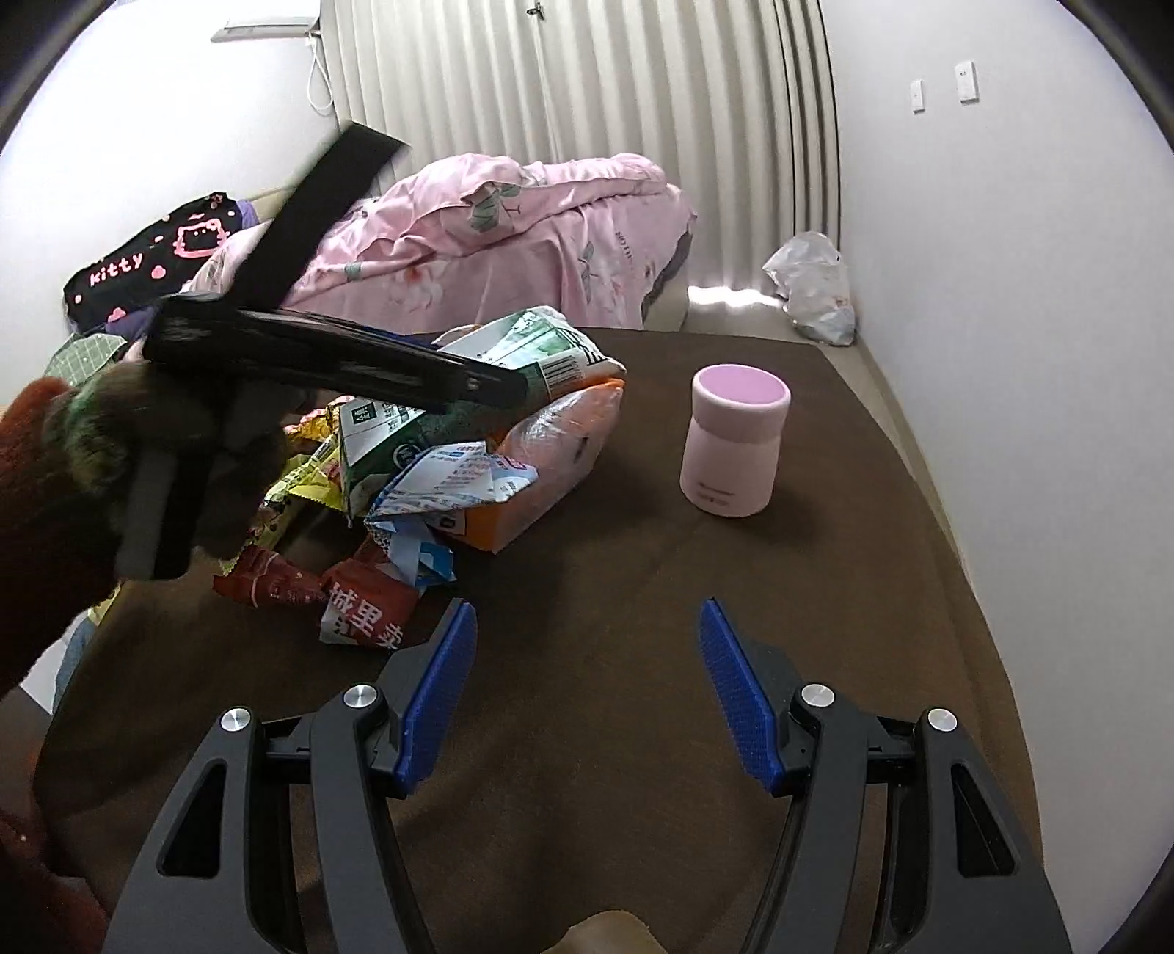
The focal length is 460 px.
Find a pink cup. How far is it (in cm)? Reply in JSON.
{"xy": [737, 439], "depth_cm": 20.5}
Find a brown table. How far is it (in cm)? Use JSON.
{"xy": [660, 557], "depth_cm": 21.0}
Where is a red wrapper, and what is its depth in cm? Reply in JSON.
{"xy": [345, 599], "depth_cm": 16.2}
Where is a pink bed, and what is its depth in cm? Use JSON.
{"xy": [513, 235], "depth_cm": 48.0}
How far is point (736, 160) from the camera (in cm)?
158.9
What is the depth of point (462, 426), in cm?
21.6
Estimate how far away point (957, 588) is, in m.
0.174
